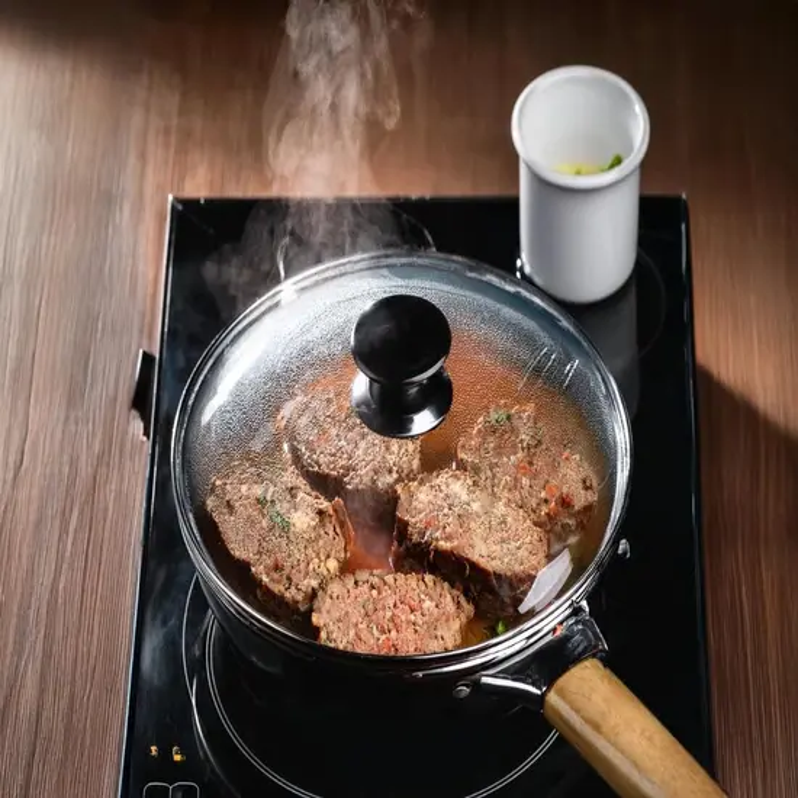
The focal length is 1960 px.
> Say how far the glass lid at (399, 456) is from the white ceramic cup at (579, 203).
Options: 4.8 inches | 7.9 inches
7.9 inches
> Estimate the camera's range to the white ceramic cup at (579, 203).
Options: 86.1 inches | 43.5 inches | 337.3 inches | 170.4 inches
43.5 inches
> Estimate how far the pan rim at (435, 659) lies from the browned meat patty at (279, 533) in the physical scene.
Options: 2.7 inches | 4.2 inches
4.2 inches
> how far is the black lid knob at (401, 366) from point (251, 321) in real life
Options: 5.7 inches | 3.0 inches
5.7 inches
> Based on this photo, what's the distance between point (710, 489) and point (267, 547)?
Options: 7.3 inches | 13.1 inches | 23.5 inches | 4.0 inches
13.1 inches
